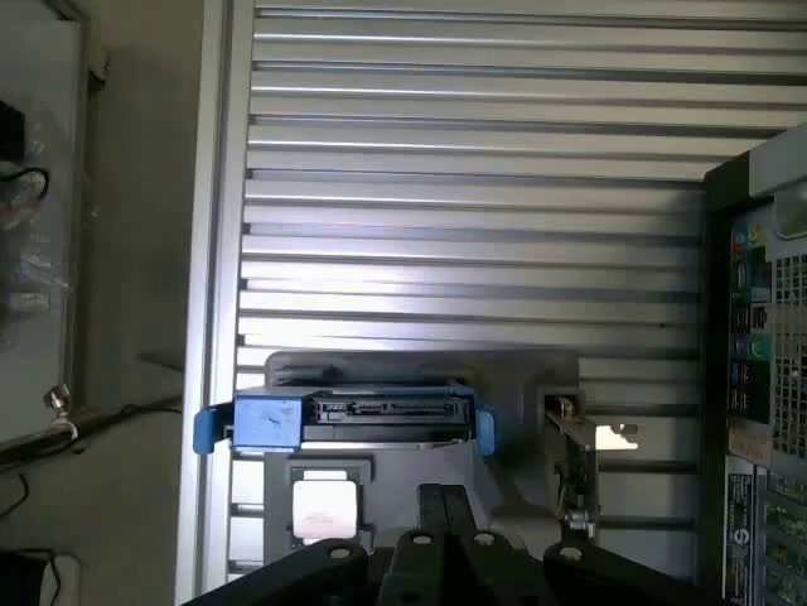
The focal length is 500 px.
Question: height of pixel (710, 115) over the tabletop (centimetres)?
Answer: 0.0 centimetres

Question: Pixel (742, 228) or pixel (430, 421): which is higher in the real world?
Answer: pixel (430, 421)

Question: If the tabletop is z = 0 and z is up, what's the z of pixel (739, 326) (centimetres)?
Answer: 3.0 centimetres

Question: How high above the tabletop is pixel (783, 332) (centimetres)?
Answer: 6.7 centimetres

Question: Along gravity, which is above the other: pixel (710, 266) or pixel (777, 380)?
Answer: pixel (777, 380)

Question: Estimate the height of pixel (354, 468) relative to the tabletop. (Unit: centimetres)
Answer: 1.9 centimetres

